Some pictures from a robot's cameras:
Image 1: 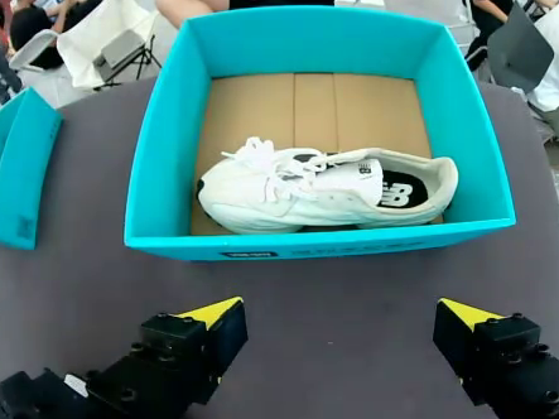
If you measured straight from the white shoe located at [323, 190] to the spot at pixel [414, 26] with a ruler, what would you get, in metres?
0.279
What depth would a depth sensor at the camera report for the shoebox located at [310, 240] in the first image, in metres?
0.198
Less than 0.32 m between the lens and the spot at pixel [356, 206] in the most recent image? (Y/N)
Y
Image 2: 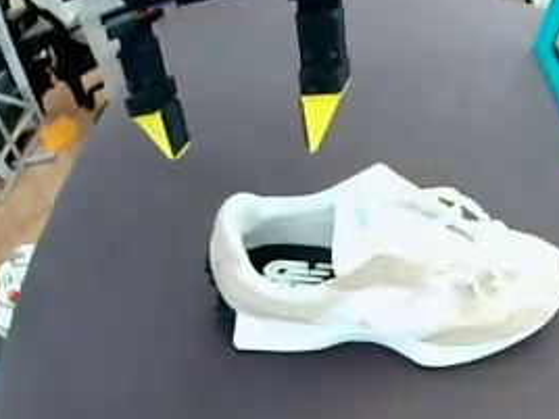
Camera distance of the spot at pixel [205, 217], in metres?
0.446
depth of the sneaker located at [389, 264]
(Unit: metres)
0.257
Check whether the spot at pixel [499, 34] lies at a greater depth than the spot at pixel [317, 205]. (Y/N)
Y
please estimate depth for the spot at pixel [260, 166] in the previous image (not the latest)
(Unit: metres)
0.271
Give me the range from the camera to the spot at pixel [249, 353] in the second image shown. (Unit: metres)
0.345
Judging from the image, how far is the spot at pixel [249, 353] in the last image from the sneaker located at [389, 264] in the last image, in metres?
0.151
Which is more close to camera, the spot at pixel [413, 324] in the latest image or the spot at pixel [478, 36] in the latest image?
spot at pixel [413, 324] in the latest image
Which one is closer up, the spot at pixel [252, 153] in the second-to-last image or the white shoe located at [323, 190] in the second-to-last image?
white shoe located at [323, 190] in the second-to-last image
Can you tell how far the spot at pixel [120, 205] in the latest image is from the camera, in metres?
0.478
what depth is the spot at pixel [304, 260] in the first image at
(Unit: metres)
0.330
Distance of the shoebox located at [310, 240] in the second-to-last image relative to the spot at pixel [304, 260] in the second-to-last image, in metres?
0.139
